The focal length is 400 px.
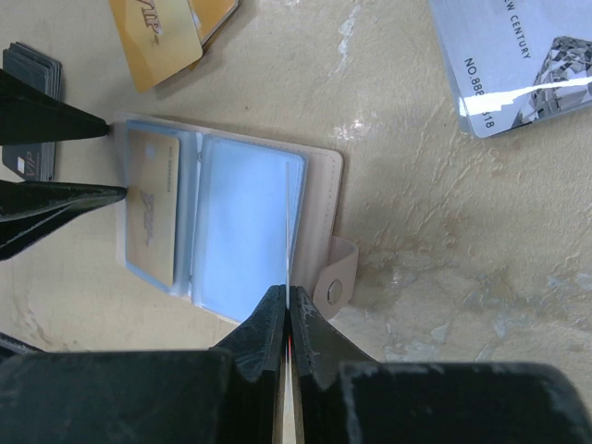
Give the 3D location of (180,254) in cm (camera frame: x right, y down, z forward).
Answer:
(-6.5, 1.8, 22.5)

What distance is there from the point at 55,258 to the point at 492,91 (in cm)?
33.7

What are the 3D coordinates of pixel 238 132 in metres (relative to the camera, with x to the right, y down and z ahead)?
(-0.030, -0.047, 0.211)

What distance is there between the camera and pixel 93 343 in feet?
1.075

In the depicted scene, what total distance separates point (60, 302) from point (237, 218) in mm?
233

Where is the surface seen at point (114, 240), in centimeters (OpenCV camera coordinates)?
(-12.9, 1.3, 28.4)

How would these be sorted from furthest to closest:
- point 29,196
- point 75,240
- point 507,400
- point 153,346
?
point 75,240 > point 153,346 > point 29,196 > point 507,400

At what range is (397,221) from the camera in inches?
7.02

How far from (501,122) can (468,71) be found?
21 millimetres

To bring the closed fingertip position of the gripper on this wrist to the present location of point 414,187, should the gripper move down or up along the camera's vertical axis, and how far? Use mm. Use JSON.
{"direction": "up", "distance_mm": 43}

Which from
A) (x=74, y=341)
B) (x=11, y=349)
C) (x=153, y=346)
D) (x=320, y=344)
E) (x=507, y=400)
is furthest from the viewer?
(x=11, y=349)

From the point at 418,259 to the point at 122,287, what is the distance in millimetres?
216

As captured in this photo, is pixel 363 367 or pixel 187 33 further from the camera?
pixel 187 33

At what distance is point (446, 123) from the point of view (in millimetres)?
160

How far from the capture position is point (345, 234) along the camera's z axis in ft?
0.631

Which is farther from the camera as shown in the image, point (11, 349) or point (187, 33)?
point (11, 349)

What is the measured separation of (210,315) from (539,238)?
0.606 ft

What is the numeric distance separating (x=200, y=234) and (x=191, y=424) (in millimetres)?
192

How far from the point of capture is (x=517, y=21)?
129 millimetres

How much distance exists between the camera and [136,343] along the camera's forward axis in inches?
11.69

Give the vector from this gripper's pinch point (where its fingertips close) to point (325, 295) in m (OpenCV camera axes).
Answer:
(0.015, 0.004, 0.028)

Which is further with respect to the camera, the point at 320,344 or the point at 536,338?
the point at 536,338

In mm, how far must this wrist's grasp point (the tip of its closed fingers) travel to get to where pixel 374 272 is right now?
57

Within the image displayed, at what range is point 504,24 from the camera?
0.430 ft

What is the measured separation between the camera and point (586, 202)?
0.142 m

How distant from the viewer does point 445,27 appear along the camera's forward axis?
0.140 metres

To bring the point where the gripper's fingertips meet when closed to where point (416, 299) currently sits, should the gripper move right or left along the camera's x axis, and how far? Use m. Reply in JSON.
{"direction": "right", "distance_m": 0.057}
